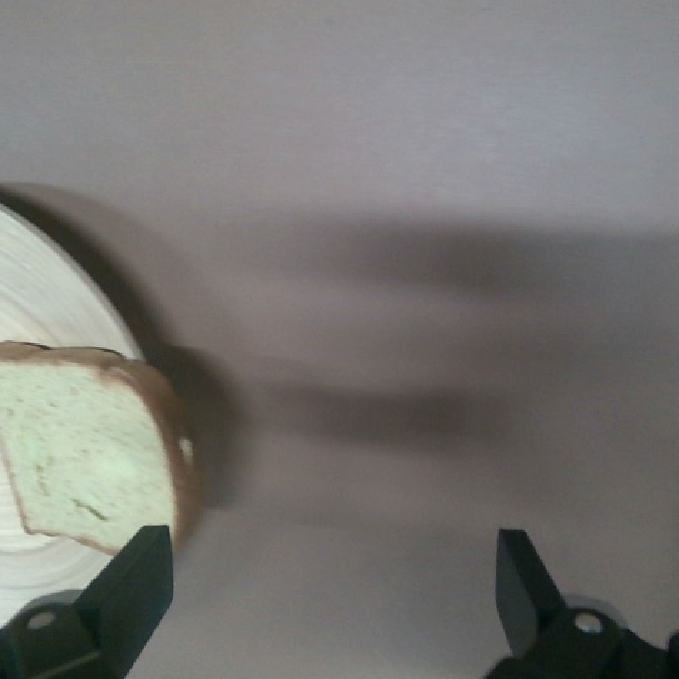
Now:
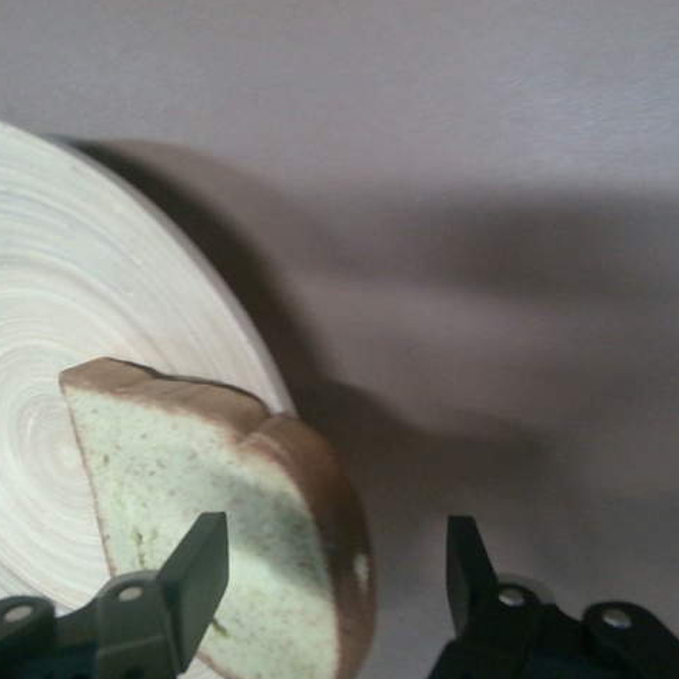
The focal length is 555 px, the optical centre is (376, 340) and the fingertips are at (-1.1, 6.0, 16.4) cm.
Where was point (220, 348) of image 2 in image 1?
[91, 322]
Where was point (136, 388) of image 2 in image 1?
[31, 354]
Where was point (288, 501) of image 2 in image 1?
[135, 407]
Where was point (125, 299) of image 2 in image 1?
[19, 295]
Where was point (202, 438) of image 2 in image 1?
[78, 378]
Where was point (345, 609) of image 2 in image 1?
[176, 472]
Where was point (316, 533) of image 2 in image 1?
[154, 424]
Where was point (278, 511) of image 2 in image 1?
[130, 415]
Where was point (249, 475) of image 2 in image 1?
[110, 396]
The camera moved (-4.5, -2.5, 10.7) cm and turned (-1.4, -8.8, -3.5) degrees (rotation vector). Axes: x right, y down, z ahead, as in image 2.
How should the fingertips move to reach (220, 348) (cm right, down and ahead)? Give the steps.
Match in image 1: (91, 322)
Lens distortion: small
Corrected for the turn = (91, 322) rotated by (1.4, 8.8, 3.5) degrees = (193, 296)
Disparity in y = 296 - 348 = -52 px
Pixels from centre = 296 - 340 = -44 px
Depth = (focal length · move down - pixels from centre · move ahead) / disparity = (555 · (-2.5) - (-44) · 10.7) / (-52) = (-1387.5 - (-470.8)) / (-52) = -916.7 / (-52) = 17.6 cm
Right of the camera = (x - centre x) · depth / focal length = (220 - 376) · 17.6 / 555 = -4.9 cm
Down from the camera = (y - centre y) · depth / focal length = (348 - 340) · 17.6 / 555 = 0.3 cm
From the fingertips = (right, down, depth) - fingertips = (-4.9, 0.3, 17.6) - (-1.1, 6.0, 16.4) = (-3.8, -5.7, 1.2) cm
If I closed now, would that point be between the fingertips? no
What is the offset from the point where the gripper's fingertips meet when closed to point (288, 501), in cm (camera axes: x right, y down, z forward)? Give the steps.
Match in image 1: (135, 407)
Lens distortion: small
Corrected for the turn = (135, 407) rotated by (1.4, 8.8, 3.5) degrees = (228, 379)
Disparity in y = 379 - 501 = -122 px
Pixels from centre = 379 - 340 = 39 px
Depth = (focal length · move down - pixels from centre · move ahead) / disparity = (555 · (-2.5) - 39 · 10.7) / (-122) = (-1387.5 - 417.3) / (-122) = -1804.8 / (-122) = 14.8 cm
Right of the camera = (x - centre x) · depth / focal length = (288 - 376) · 14.8 / 555 = -2.3 cm
Down from the camera = (y - centre y) · depth / focal length = (501 - 340) · 14.8 / 555 = 4.3 cm
From the fingertips = (right, down, depth) - fingertips = (-2.3, 4.3, 14.8) - (-1.1, 6.0, 16.4) = (-1.2, -1.7, -1.6) cm
If I closed now, would that point be between the fingertips? no
